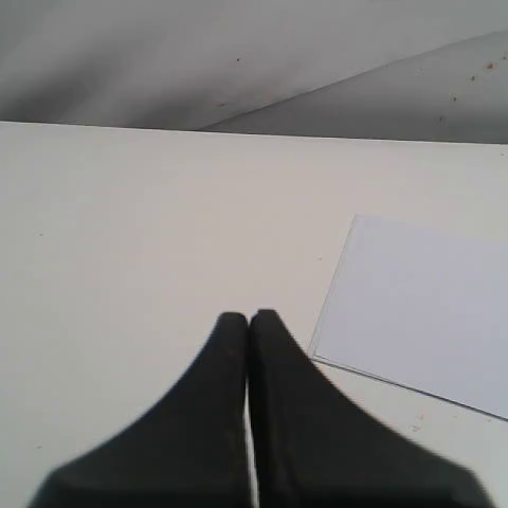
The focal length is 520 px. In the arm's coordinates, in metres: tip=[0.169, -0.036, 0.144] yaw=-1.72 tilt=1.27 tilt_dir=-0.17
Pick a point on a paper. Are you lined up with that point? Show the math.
Paper: at (472, 323)
Spot straight below the gripper: below the picture
Gap right in the picture ~ 0.196 m
Gap up in the picture ~ 0.210 m
Picture right, in the arm's axes = (cos(yaw), sin(yaw)) = (cos(-1.72), sin(-1.72)) = (-0.149, -0.989)
Picture up, in the arm's axes = (-sin(yaw), cos(yaw)) = (0.989, -0.149)
Move = gap right * picture right + gap up * picture up = 0.196 * (-0.149, -0.989) + 0.210 * (0.989, -0.149) = (0.178, -0.225) m
New position = tip + move = (0.169, -0.036) + (0.178, -0.225) = (0.347, -0.261) m
Length of the move = sqrt(0.178**2 + (-0.225)**2) = 0.287 m
Lined up (within 0.02 m)? 0.287 >= 0.02, so no
